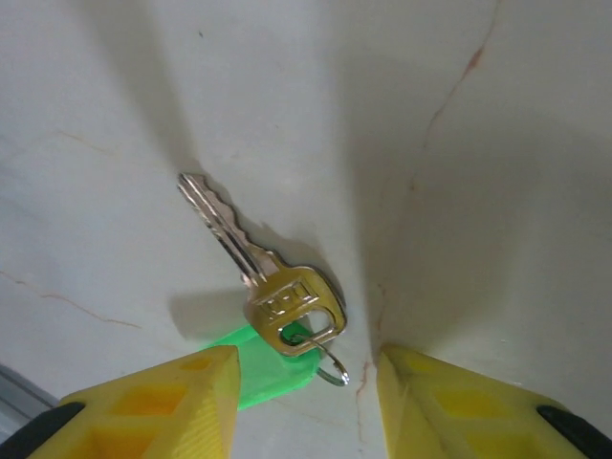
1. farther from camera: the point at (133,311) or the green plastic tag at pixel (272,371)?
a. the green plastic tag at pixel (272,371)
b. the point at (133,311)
b
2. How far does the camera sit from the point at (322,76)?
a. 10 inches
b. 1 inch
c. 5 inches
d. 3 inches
d
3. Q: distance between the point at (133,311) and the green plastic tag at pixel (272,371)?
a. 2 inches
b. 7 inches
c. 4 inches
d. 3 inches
a
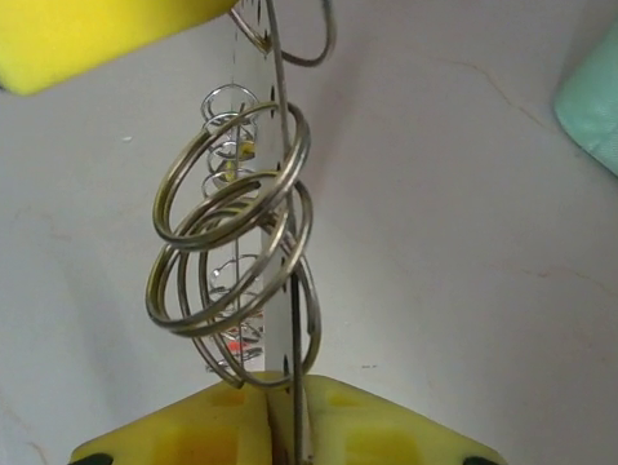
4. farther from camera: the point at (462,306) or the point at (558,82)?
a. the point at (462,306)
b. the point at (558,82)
b
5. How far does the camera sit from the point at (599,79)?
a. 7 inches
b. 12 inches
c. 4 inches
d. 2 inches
b
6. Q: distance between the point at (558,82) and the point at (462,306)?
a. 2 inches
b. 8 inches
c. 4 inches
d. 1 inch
b
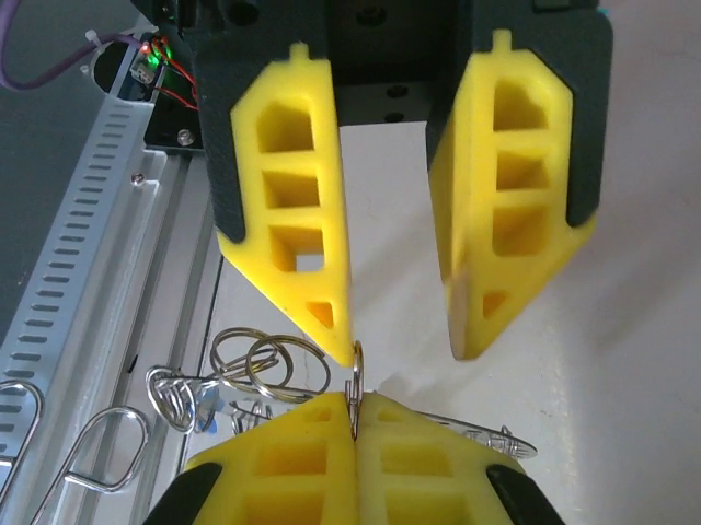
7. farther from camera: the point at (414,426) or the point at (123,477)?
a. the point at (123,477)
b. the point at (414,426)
a
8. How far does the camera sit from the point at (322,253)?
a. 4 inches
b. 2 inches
a
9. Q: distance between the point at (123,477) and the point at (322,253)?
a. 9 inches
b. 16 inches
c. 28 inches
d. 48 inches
a
